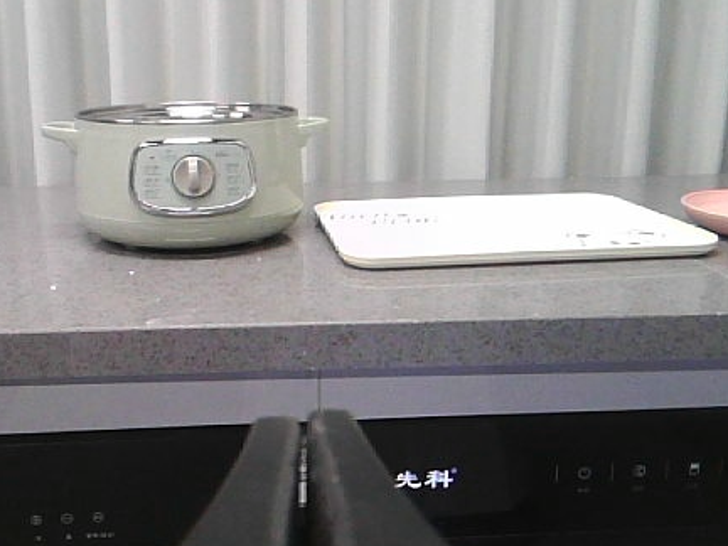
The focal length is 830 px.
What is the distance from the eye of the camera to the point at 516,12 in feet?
4.142

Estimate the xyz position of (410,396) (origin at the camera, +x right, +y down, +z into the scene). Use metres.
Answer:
(0.037, 0.100, 0.682)

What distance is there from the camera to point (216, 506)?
0.296ft

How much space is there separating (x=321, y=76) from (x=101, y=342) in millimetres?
720

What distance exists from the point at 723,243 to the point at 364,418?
44.9 cm

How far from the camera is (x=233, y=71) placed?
121.8 centimetres

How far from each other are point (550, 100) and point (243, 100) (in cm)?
46.0

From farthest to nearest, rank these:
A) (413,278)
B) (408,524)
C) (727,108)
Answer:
(727,108)
(413,278)
(408,524)

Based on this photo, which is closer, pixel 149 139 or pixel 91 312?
pixel 91 312

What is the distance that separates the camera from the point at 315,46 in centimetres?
122.2

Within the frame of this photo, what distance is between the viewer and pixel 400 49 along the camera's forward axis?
4.061 ft

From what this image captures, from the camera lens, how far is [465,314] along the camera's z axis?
67.2 cm

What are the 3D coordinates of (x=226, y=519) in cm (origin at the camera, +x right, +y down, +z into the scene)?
(-1.4, 2.6, 8.7)

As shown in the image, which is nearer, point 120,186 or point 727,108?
point 120,186

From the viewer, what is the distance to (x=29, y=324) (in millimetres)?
633

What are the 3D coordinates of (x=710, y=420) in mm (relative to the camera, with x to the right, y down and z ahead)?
(285, 122, 724)

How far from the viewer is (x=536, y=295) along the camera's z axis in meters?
0.717

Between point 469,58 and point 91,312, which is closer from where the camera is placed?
point 91,312

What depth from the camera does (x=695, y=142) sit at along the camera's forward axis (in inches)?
52.95

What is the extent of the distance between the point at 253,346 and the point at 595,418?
289mm

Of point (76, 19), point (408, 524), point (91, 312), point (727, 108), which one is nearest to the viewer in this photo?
point (408, 524)

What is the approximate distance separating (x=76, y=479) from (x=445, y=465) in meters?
0.301

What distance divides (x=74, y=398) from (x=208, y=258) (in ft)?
0.721
